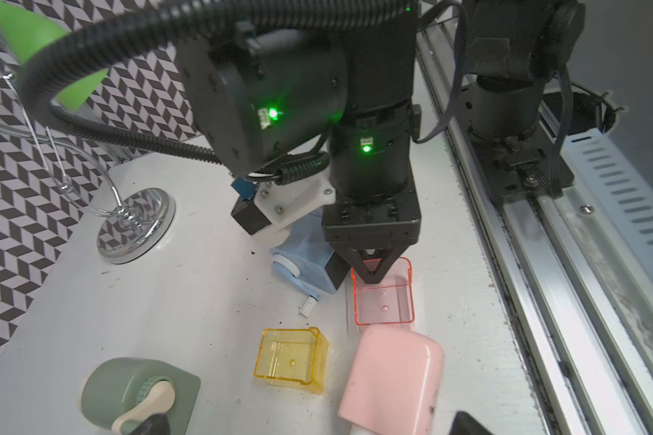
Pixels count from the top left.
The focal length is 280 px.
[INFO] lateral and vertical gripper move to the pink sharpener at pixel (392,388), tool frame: Right: 60 millimeters; down: 58 millimeters.
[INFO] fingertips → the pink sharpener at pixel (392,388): 103 millimeters.
